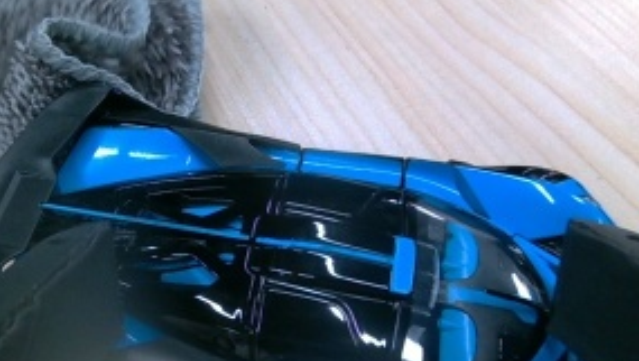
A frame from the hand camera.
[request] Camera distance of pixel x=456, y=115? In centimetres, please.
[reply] That's 15.5 cm.
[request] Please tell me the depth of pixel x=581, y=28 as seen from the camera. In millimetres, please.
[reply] Around 177 mm.
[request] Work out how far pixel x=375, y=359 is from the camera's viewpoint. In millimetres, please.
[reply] Roughly 88 mm.
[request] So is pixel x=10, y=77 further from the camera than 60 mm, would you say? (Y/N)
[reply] Y
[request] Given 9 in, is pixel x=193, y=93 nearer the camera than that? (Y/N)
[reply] Y
